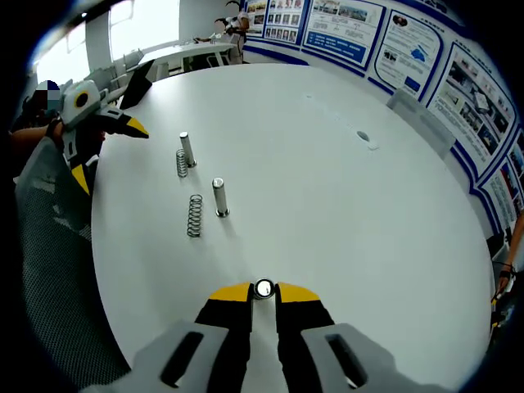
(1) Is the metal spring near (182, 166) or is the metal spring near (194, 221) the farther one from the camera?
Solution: Depth comparison of the metal spring near (182, 166) and the metal spring near (194, 221): the farther is the metal spring near (182, 166).
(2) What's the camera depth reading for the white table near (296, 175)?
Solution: The scene depth at the white table near (296, 175) is 0.259 m.
